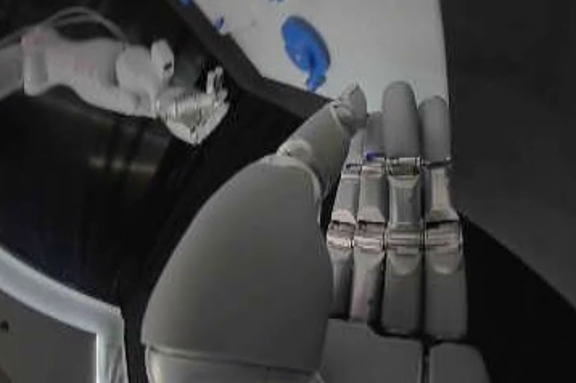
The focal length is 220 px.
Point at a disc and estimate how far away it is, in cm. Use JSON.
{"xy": [303, 49], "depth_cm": 20.3}
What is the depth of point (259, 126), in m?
1.157
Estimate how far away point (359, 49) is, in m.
0.163
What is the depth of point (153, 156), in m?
1.198
